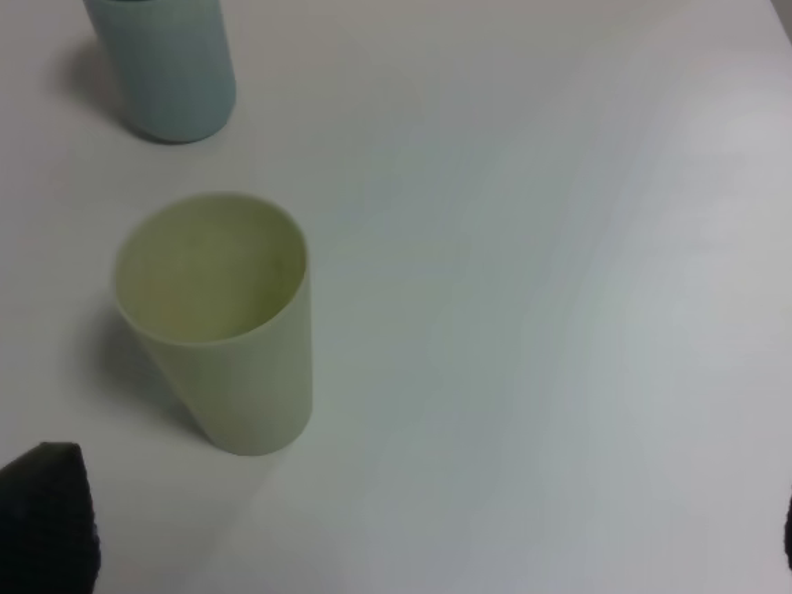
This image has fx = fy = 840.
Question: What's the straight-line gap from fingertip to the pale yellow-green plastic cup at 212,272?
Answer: The pale yellow-green plastic cup at 212,272 is 0.268 m away.

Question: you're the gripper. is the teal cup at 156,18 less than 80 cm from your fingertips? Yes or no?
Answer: yes

